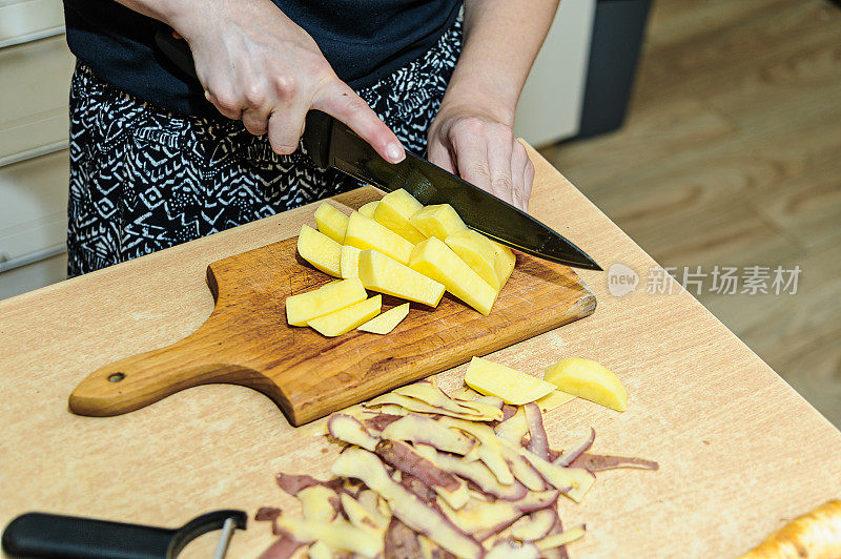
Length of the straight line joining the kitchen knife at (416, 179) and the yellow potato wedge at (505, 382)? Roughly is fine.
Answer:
0.15 metres
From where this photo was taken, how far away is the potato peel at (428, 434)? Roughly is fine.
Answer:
0.66 metres
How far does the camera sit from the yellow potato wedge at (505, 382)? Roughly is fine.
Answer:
0.70 metres
